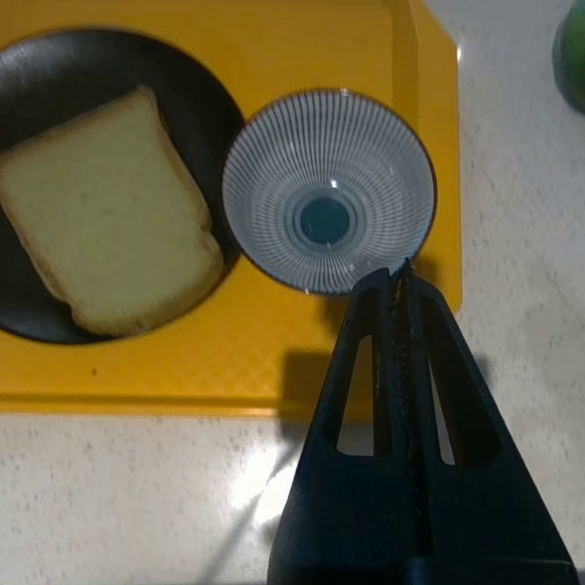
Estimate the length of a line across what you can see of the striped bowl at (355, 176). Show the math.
Real size ≈ 11.5 cm
Endpoints: (233, 233), (422, 146)
Size in the image = √((422 − 233)² + (233 − 146)²) = 208 px
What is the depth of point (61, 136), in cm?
34.0
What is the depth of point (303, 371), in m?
0.350
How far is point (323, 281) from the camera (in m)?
0.309
